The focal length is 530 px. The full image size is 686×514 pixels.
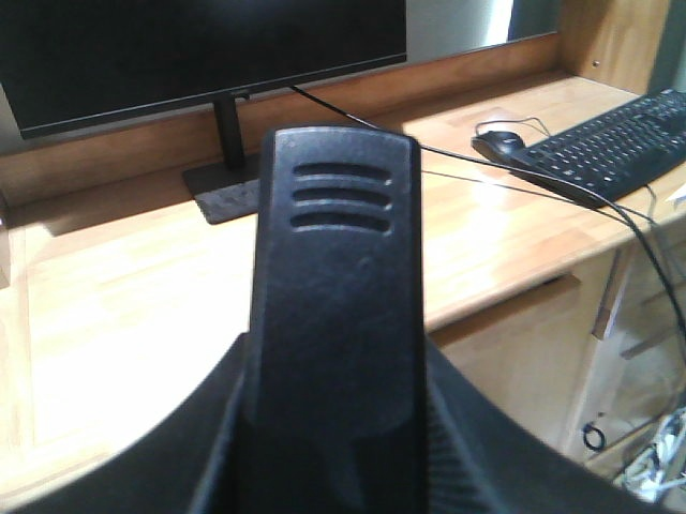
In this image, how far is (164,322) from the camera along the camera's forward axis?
1.901 feet

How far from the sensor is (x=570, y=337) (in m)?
0.829

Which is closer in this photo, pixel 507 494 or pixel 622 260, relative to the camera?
pixel 507 494

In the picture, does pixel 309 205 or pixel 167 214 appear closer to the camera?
pixel 309 205

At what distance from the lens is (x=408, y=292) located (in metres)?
0.101

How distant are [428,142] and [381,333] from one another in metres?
0.878

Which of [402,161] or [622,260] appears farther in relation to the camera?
[622,260]

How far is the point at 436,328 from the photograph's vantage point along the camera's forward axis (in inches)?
22.48

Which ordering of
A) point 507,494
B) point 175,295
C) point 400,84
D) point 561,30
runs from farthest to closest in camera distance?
point 561,30
point 400,84
point 175,295
point 507,494

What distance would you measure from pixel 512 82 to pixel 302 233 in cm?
119.6

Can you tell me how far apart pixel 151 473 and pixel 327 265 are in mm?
44

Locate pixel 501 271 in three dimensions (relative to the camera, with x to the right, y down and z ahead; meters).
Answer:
(0.202, 0.045, 0.623)

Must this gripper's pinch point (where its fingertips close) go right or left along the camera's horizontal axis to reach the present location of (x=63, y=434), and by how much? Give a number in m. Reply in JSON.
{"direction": "left", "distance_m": 0.232}

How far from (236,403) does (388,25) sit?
769 mm

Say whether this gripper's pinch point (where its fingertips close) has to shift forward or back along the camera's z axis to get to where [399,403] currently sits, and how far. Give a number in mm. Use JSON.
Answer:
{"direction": "back", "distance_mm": 27}

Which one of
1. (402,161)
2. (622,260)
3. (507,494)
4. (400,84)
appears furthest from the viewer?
(400,84)

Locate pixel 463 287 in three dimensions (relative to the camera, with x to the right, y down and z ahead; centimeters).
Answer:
(15.3, 6.2, 60.2)

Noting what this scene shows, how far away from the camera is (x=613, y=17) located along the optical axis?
3.518 ft

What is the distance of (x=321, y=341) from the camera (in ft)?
0.309

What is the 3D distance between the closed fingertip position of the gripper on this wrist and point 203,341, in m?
0.460

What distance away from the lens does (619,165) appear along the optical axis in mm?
772

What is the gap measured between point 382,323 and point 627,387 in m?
1.064

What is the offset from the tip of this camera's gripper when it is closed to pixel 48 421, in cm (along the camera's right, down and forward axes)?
(-25.2, 13.9, 35.9)

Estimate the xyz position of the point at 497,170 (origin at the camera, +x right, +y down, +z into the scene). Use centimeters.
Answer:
(26.5, -9.8, 83.2)

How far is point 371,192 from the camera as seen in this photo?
4.04 inches

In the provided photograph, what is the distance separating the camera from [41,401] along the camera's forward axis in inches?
19.64

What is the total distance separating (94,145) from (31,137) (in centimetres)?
20.9
